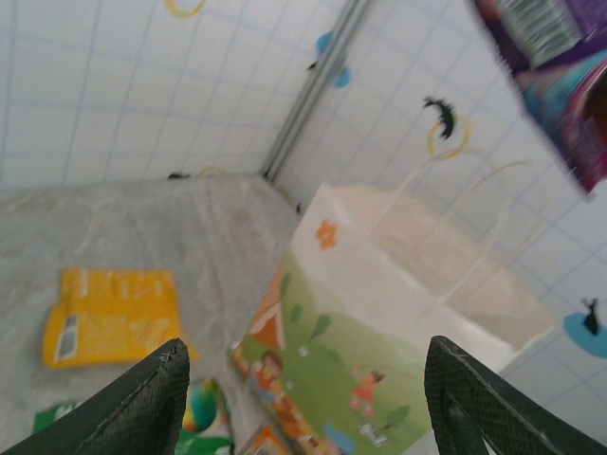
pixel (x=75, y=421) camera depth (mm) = 58
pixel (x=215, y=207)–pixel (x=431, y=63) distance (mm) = 464
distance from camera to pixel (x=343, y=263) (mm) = 303
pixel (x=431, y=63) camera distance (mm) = 657
